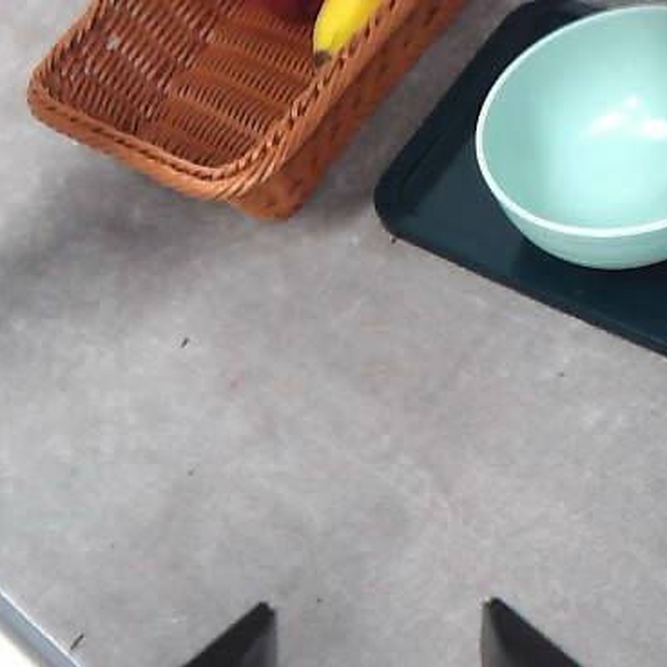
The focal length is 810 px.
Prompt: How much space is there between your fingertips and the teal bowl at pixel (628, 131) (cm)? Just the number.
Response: 33.7

